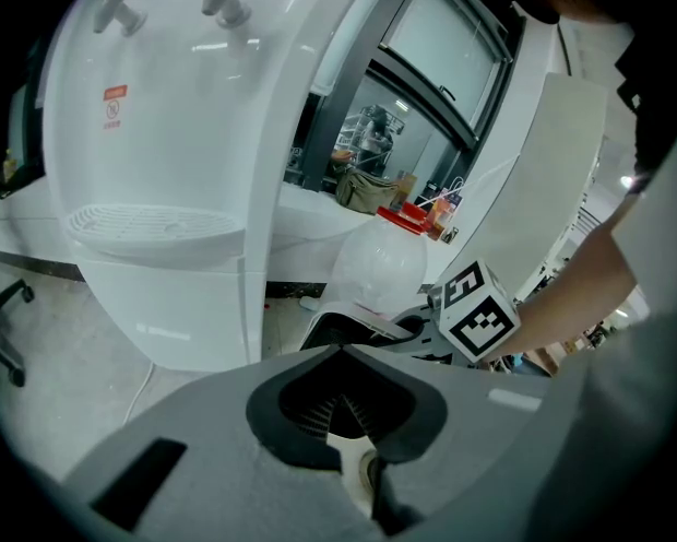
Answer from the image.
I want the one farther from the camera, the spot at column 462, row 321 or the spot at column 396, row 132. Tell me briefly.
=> The more distant is the spot at column 396, row 132.
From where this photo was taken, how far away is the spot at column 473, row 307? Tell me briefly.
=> 0.121 m from the camera.
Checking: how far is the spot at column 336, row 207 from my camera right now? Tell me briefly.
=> Close to 0.605 m.
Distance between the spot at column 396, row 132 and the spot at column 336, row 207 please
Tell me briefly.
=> About 0.725 m apart.
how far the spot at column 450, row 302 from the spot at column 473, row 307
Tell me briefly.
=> Around 0.034 m.
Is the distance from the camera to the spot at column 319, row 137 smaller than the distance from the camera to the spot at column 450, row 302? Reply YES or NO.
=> NO
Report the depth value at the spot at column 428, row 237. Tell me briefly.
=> 0.836 m.
